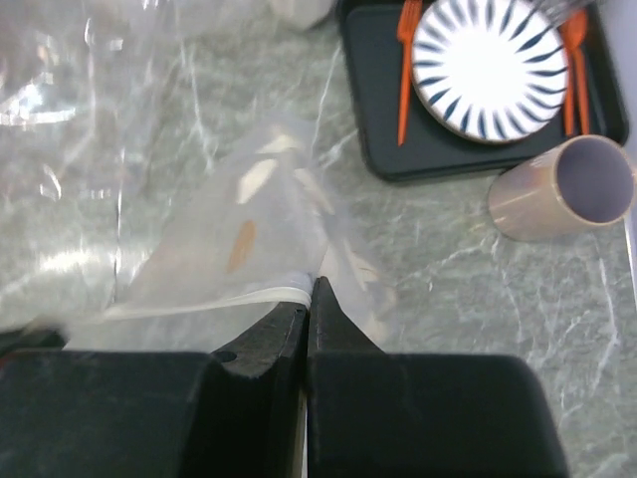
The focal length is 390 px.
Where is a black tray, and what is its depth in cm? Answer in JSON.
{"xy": [432, 151], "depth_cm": 46.1}
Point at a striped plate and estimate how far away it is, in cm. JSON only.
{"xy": [490, 57], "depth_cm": 48.2}
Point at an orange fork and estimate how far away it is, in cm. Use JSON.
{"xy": [408, 24], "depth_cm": 47.3}
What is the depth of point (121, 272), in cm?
40.1
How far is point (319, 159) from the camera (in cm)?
44.5
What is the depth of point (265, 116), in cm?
44.3
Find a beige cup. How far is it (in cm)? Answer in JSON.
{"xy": [575, 188], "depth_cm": 39.6}
